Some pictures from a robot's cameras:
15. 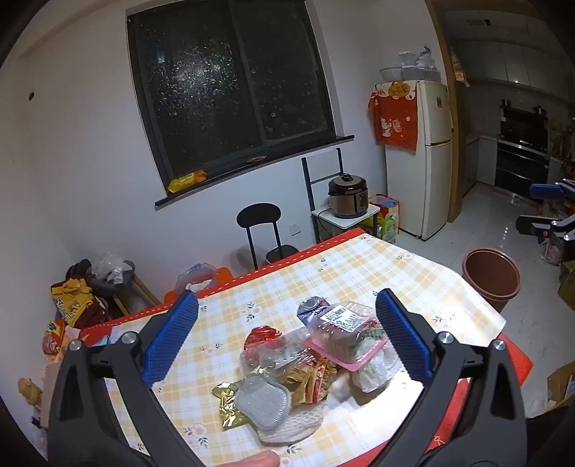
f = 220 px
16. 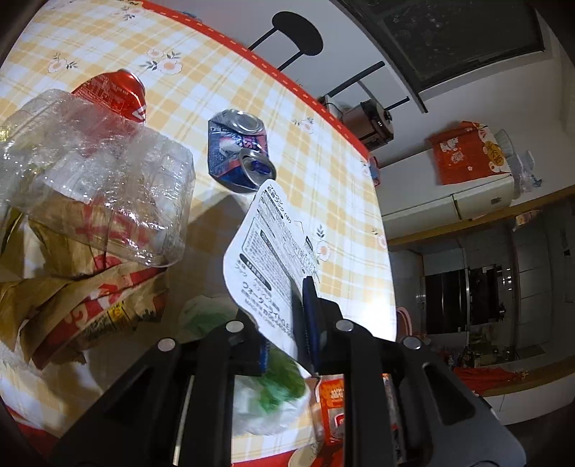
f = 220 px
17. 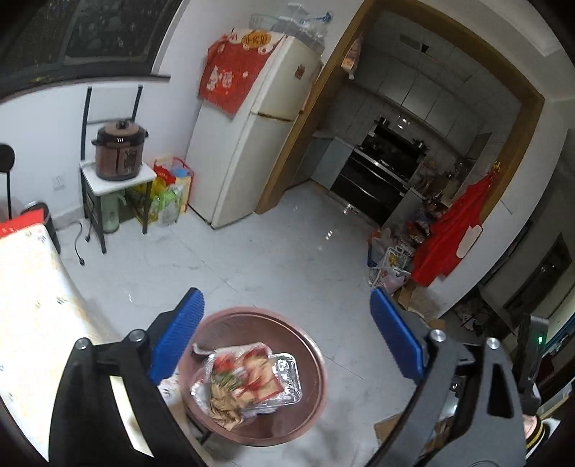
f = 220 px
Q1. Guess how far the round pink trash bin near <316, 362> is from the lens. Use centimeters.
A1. 36

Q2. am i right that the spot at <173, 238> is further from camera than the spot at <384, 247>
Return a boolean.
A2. false

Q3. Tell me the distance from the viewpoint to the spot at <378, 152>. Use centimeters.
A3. 300

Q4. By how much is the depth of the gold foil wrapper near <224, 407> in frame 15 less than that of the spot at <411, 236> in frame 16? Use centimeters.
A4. 151

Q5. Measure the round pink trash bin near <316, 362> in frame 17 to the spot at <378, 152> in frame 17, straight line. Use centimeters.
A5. 328

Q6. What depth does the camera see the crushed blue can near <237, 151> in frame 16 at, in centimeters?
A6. 23

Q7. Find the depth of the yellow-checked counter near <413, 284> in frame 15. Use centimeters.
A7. 54

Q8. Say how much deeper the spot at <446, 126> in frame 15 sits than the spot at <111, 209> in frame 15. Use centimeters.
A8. 31

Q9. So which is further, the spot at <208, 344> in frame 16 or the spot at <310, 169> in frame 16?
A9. spot at <310, 169> in frame 16

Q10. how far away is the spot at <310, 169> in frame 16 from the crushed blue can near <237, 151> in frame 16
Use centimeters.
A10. 14

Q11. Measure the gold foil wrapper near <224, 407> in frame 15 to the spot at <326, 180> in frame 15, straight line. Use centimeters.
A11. 168

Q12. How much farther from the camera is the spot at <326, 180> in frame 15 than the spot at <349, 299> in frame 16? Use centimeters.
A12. 143

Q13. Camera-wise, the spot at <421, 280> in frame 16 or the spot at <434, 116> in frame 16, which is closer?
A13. spot at <434, 116> in frame 16

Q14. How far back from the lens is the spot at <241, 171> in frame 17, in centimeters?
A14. 138

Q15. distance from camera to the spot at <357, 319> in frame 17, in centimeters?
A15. 147

